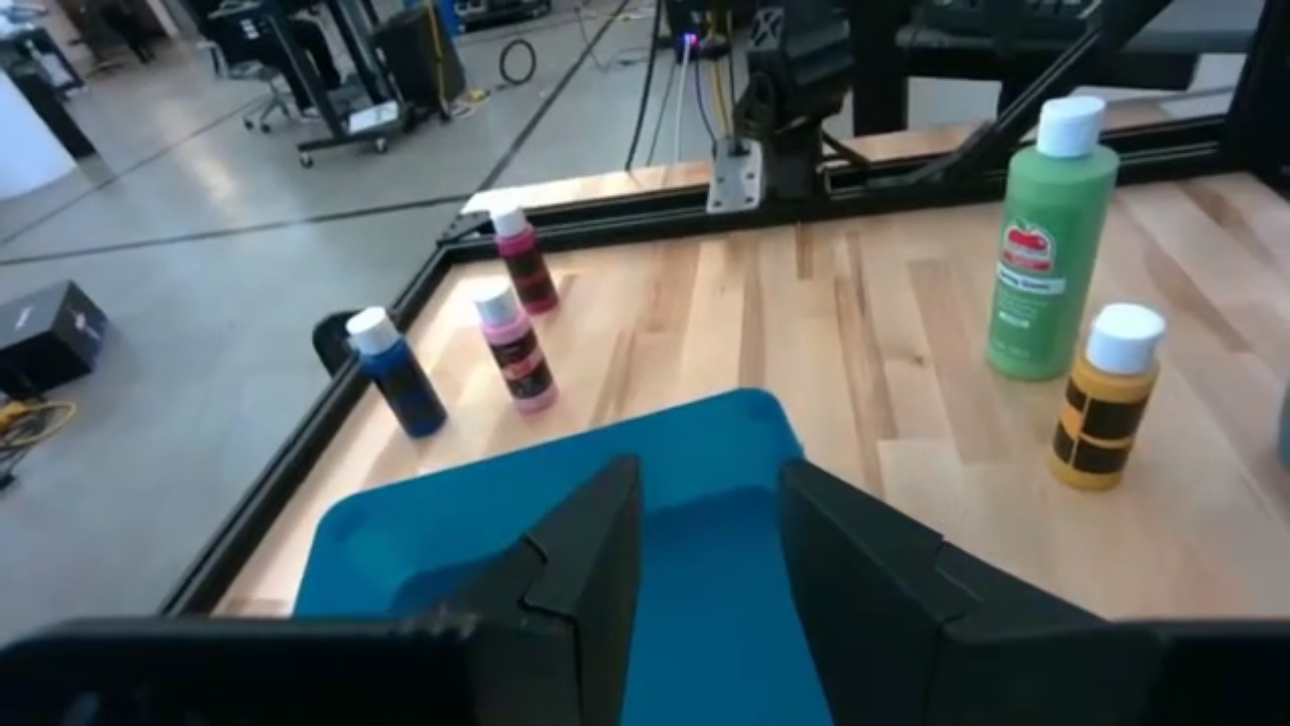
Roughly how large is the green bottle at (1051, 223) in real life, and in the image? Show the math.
Actual span ~ 16.3 cm
Opposite edges: (1021, 378), (1077, 97)
Span in the image = sqrt((1077 - 1021)**2 + (378 - 97)**2) = 287 px
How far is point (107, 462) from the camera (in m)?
2.08
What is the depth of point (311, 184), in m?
3.68
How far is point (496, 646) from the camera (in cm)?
3.9
